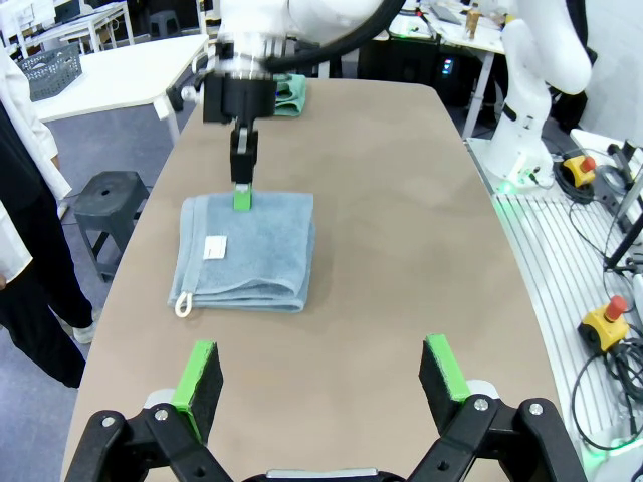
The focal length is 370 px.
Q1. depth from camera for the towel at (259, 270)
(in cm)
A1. Roughly 45.4 centimetres from the viewpoint.

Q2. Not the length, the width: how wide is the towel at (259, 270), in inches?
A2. Somewhere near 7.3 inches.

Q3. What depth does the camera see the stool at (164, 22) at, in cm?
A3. The stool at (164, 22) sits about 295.9 centimetres away.

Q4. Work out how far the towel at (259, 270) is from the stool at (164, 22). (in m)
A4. They're about 3.725 metres apart.

